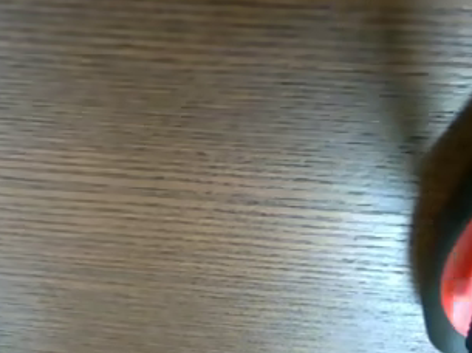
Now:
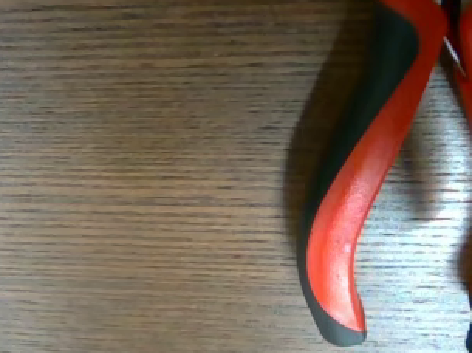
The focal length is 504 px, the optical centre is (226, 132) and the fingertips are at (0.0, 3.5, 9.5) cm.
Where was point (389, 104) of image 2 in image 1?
out of view
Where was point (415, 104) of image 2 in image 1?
out of view
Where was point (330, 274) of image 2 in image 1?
[464, 285]
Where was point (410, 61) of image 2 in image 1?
out of view
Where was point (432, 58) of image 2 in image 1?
out of view
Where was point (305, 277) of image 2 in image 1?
[432, 287]
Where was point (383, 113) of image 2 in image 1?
out of view
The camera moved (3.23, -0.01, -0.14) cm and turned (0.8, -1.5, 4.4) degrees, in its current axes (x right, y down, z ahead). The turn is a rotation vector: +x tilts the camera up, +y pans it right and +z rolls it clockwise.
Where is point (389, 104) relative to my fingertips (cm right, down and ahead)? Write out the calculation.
Same point in image 1: out of view, so can't triangulate
Depth by eye: about 8.2 cm
Right of the camera = (x - centre x) * depth / focal length = (389 - 226) * 8.2 / 504 = 2.7 cm
Down from the camera = (y - centre y) * depth / focal length = (104 - 132) * 8.2 / 504 = -0.5 cm
Offset = (right, down, depth) - fingertips = (2.7, -0.5, 8.2) - (0.0, 3.5, 9.5) = (2.7, -4.0, -1.3) cm
Between the fingers? no
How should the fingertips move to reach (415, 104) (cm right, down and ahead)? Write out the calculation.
Same point in image 1: out of view, so can't triangulate
Depth by eye: about 8.2 cm
Right of the camera = (x - centre x) * depth / focal length = (415 - 226) * 8.2 / 504 = 3.1 cm
Down from the camera = (y - centre y) * depth / focal length = (104 - 132) * 8.2 / 504 = -0.5 cm
Offset = (right, down, depth) - fingertips = (3.1, -0.5, 8.2) - (0.0, 3.5, 9.5) = (3.1, -4.0, -1.3) cm
Between the fingers? no
